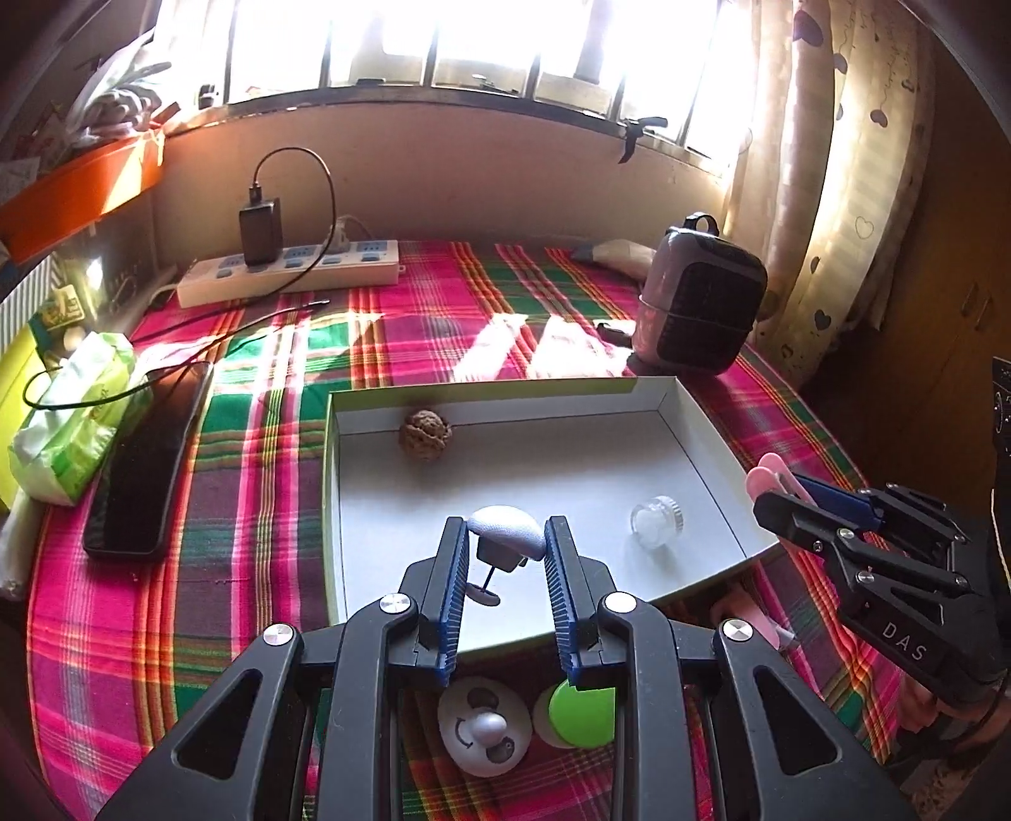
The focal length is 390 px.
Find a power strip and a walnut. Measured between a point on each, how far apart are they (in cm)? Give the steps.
Power strip: pixel (373, 261), depth ≈ 35.1 cm
Walnut: pixel (426, 434), depth ≈ 20.5 cm
Difference in the image plane ≈ 19.5 cm
Depth difference = 35.1 - 20.5 = 14.6 cm
Distance = √(difference in the image plane² + depth difference²) = √(19.5² + 14.6²) = 24.4 cm
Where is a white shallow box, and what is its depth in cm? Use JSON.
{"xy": [581, 451], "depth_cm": 25.0}
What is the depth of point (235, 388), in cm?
23.5
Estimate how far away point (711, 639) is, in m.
0.07
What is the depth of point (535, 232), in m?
0.53
